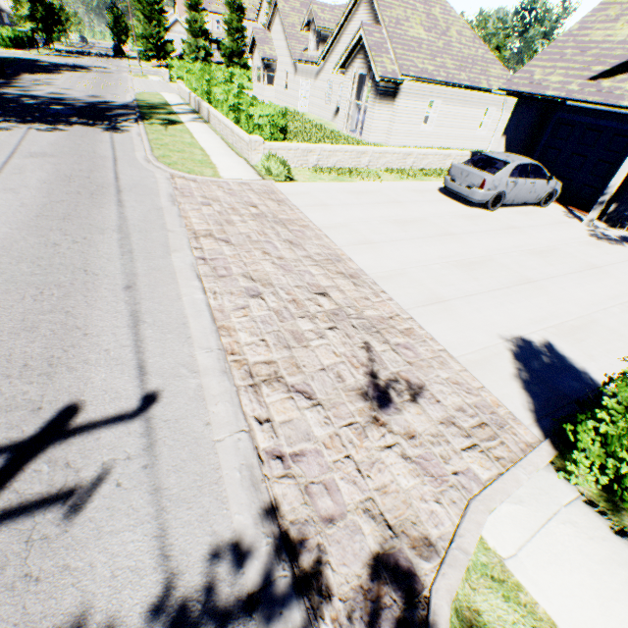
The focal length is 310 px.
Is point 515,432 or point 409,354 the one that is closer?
point 515,432

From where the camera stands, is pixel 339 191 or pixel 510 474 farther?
pixel 339 191

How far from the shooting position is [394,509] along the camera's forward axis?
300cm

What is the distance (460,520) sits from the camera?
2.97 m

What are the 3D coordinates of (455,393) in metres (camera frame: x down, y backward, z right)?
(1.09, -4.27, 1.93)

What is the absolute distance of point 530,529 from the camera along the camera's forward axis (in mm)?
2973

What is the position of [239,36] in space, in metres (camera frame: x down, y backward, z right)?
(-41.33, -46.81, -11.04)

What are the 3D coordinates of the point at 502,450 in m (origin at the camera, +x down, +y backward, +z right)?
(1.60, -3.67, 2.21)

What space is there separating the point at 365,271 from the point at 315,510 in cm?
472

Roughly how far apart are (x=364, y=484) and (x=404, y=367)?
1.84m

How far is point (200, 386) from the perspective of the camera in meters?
3.84

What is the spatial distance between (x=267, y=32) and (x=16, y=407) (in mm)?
39979

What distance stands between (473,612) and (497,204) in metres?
11.9

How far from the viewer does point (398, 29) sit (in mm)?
17531

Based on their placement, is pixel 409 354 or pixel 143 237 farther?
pixel 143 237

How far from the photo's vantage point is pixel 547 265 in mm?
8039

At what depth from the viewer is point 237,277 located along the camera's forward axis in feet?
18.9

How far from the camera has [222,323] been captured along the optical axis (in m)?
4.78

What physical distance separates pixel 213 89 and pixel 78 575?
20.6 metres

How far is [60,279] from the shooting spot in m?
5.16

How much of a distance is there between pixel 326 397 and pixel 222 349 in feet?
5.21

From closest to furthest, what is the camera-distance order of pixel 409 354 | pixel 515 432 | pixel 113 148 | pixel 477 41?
pixel 515 432 → pixel 409 354 → pixel 113 148 → pixel 477 41

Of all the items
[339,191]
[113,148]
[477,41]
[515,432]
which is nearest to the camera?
[515,432]
